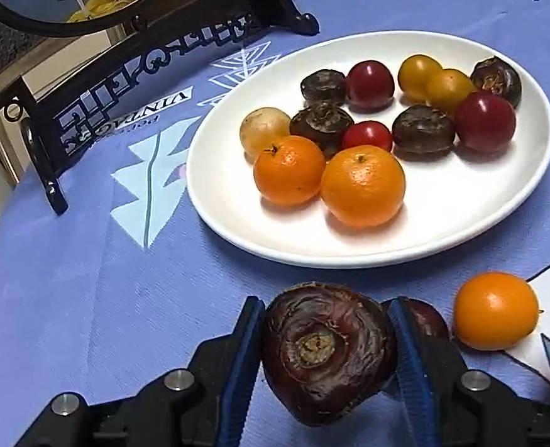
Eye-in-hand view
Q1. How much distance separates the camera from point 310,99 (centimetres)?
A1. 29.6 centimetres

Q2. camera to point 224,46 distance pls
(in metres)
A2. 0.482 metres

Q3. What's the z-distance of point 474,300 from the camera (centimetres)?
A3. 14.3 centimetres

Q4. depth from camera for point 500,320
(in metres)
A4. 0.134 metres

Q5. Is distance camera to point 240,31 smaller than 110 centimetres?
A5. Yes

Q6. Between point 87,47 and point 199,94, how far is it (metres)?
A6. 0.888 metres

